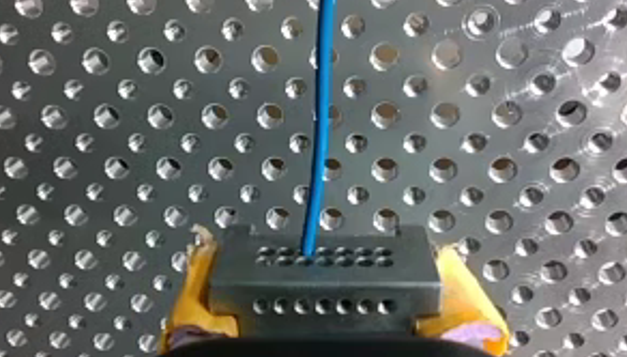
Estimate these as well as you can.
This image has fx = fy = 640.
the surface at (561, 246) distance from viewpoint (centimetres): 23.2
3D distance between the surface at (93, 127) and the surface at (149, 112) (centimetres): 2.3
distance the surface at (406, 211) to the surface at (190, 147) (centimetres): 8.3
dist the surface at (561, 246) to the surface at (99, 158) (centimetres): 17.2
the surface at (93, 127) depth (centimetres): 23.6
